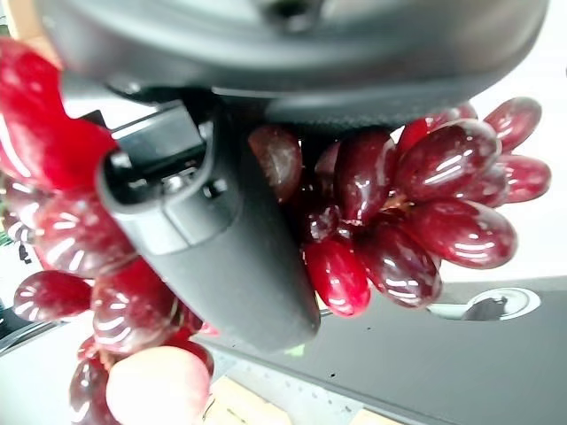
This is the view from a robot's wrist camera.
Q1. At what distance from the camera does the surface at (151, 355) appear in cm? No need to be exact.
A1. 8 cm

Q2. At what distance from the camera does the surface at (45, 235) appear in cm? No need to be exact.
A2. 7 cm

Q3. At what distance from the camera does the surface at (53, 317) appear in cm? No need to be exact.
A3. 9 cm

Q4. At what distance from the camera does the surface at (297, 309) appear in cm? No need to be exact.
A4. 9 cm

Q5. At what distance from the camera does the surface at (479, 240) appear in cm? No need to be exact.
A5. 9 cm

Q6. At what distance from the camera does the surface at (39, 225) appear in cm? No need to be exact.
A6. 7 cm

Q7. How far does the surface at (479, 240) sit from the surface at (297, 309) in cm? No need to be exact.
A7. 6 cm

